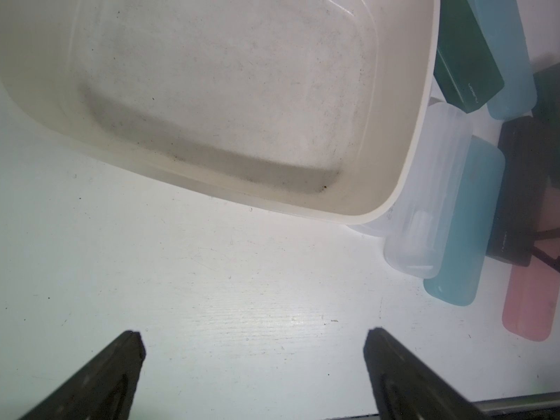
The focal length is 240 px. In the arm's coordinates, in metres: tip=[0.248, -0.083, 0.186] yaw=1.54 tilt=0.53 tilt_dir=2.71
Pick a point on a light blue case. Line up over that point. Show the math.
Light blue case: pixel (453, 286)
Going straight down, the gripper lands at: (221, 256)
Gap right in the picture ≈ 0.320 m
Gap up in the picture ≈ -0.051 m
Picture right, in the arm's axes = (cos(yaw), sin(yaw)) = (cos(1.54), sin(1.54)) = (0.031, 1.000)
Picture up, in the arm's axes = (-sin(yaw), cos(yaw)) = (-1.000, 0.031)
Move = gap right × picture right + gap up × picture up = 0.320 × (0.031, 1.000) + (-0.051) × (-1.000, 0.031) = (0.061, 0.318) m
New position = tip + move = (0.248, -0.083) + (0.061, 0.318) = (0.309, 0.235) m
Length of the move = √(0.061² + 0.318²) = 0.324 m
Already lined up (within 0.02 m)? 0.324 ≥ 0.02, so no
